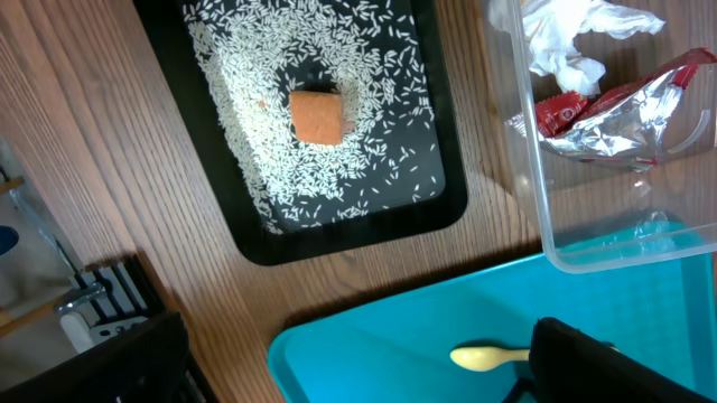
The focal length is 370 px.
teleop here, will the orange cube near (315,106) fit between the pads at 0.087 m open?
A. No
B. Yes
B. Yes

Which has more distance from the camera: the orange cube near (315,106) or the black tray near (267,247)?
A. the orange cube
B. the black tray
B. the black tray

